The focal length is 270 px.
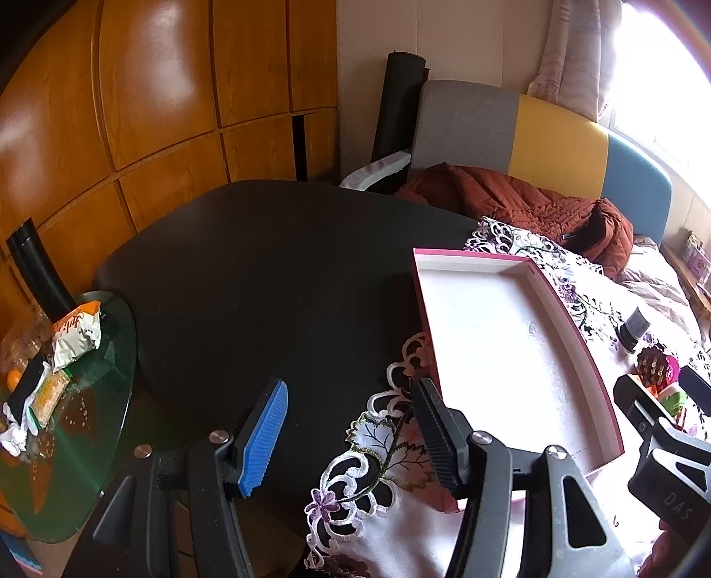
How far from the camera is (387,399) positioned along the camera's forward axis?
0.227 m

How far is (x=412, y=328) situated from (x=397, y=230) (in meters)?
0.217

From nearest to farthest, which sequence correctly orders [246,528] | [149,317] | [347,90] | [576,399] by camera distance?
1. [246,528]
2. [576,399]
3. [149,317]
4. [347,90]

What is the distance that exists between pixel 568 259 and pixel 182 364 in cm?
62.7

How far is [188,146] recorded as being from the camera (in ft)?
2.008

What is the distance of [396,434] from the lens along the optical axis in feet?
0.661

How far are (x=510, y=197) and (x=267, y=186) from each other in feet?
2.220

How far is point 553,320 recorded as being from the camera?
276mm

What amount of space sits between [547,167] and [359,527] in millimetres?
1077

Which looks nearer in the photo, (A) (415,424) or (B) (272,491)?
(B) (272,491)

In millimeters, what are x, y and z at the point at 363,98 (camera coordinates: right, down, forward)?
(73, -1078, 1085)

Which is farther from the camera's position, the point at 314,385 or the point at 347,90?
the point at 347,90

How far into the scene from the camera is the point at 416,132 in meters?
0.862

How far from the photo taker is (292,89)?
2.764 feet

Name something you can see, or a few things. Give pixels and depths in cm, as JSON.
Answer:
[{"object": "dark counter", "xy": [267, 276], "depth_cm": 35.6}, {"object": "pink-rimmed tray", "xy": [511, 341], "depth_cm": 26.3}, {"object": "embroidered cloth", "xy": [378, 471], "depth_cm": 18.0}]

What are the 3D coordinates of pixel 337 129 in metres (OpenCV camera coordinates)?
(-0.063, -0.954, 1.213)

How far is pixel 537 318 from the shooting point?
284 millimetres

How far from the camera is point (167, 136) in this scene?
20.95 inches
